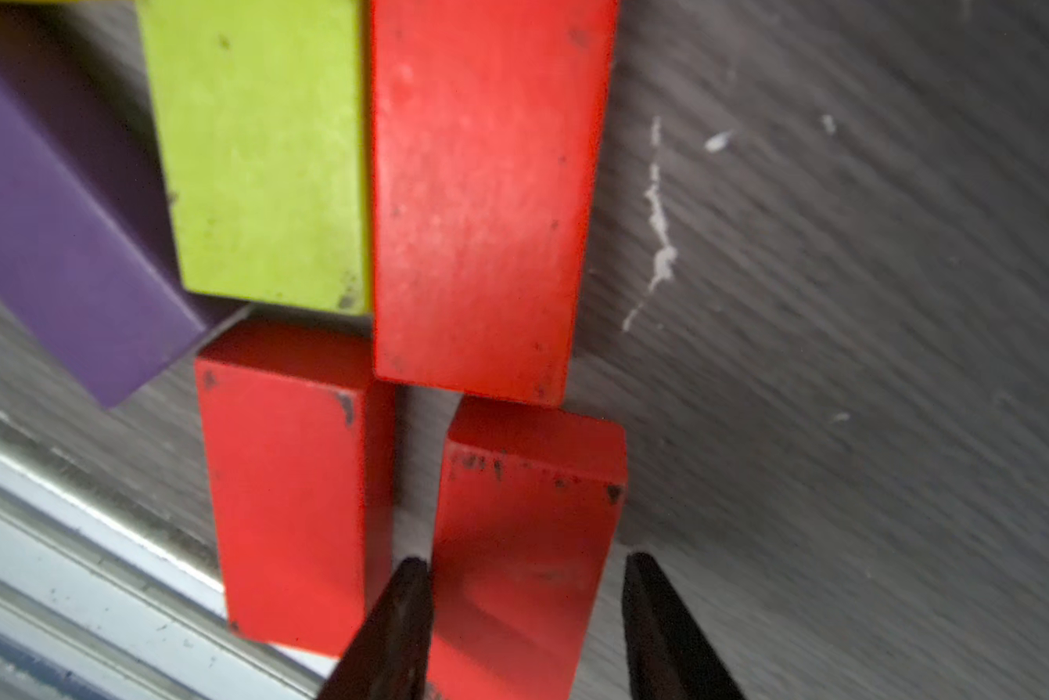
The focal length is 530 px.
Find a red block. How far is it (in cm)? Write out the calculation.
Pixel: (527, 488)
Edge pixels: (433, 543), (599, 582)
Size in pixels = sqrt((599 - 433)**2 + (582 - 543)**2) = 171 px
Real size ~ 2.9 cm
Depth = focal length * real size / size in pixels = 530 * 2.9 / 171 = 9.0 cm
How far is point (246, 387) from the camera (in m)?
0.082
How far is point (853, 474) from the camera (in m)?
0.088
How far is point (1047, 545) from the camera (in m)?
0.089
